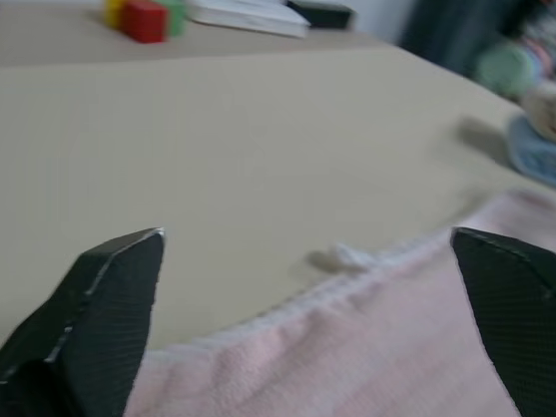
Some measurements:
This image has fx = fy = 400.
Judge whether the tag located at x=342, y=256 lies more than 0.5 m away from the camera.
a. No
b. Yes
a. No
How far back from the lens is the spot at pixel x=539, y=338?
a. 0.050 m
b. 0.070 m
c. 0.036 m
b. 0.070 m
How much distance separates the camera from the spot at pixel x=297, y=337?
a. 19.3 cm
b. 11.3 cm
a. 19.3 cm
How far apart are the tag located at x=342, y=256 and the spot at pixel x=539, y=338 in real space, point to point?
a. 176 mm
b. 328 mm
a. 176 mm
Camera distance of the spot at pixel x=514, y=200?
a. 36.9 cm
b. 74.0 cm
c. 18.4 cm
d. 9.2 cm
a. 36.9 cm
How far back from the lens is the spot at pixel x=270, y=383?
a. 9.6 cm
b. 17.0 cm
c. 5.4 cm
b. 17.0 cm
